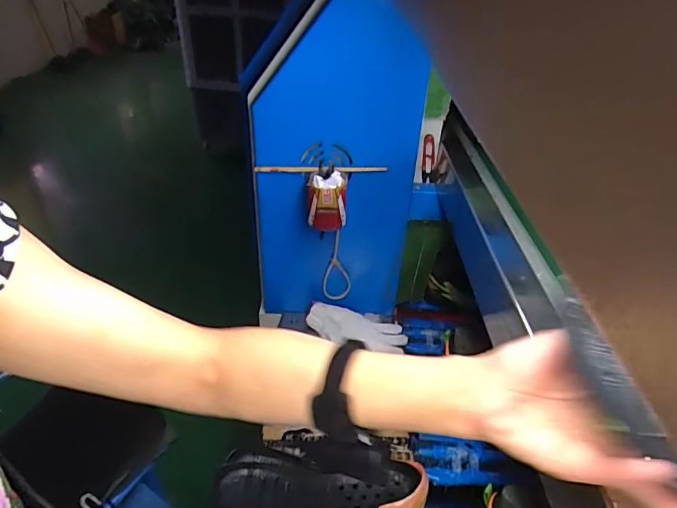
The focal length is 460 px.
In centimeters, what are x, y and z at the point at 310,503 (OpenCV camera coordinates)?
(-3.6, 32.9, 60.5)

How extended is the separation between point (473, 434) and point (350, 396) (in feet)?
0.30

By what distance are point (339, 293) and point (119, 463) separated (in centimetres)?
51.8

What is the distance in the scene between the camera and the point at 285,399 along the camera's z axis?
1.191ft

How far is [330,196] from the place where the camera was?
75.7cm

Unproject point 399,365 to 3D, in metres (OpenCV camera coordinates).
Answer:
(0.047, 0.087, 0.357)

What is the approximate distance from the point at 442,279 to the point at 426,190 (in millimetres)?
256

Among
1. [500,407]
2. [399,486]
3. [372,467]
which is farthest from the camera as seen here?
[399,486]

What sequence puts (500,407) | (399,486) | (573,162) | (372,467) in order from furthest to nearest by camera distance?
(573,162), (399,486), (372,467), (500,407)

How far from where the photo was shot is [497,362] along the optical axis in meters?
0.33

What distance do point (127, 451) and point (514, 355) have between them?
2.651ft

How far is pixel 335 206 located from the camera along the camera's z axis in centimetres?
76.9

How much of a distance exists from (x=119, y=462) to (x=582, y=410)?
2.740ft

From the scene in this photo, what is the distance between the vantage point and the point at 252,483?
62.8 centimetres

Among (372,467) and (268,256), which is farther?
(268,256)

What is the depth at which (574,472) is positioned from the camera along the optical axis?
0.891 feet

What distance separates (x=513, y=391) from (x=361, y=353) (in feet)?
0.38

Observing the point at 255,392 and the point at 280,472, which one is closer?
the point at 255,392

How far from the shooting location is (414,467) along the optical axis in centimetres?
60.7

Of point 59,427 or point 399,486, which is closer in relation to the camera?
point 399,486

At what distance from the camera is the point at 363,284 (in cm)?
101.7

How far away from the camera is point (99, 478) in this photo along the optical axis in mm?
822

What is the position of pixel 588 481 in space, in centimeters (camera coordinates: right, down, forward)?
(14.5, 13.2, 26.6)
